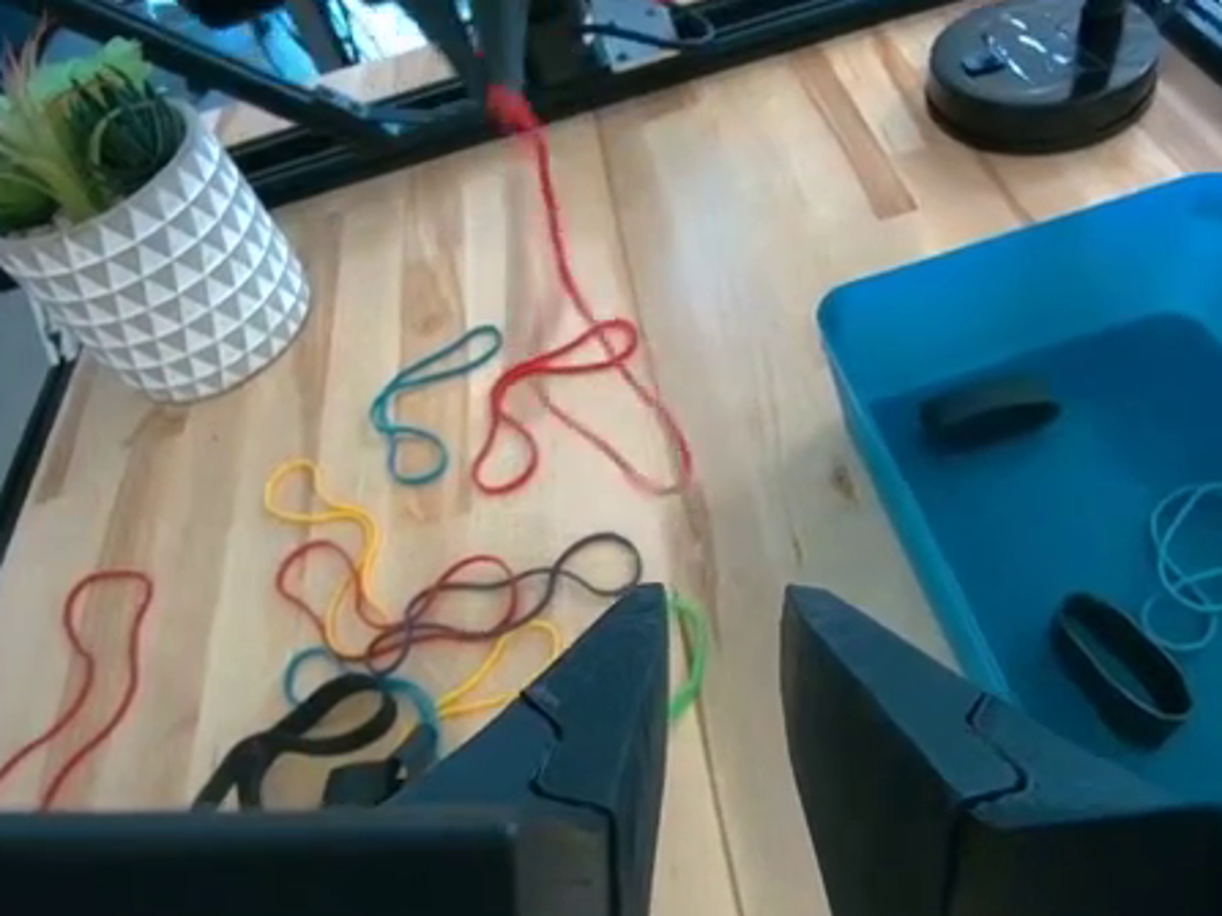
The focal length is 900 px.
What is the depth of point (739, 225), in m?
0.520
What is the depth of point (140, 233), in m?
0.453
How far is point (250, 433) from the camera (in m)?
0.506
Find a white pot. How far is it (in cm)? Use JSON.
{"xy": [170, 280], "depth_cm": 47.4}
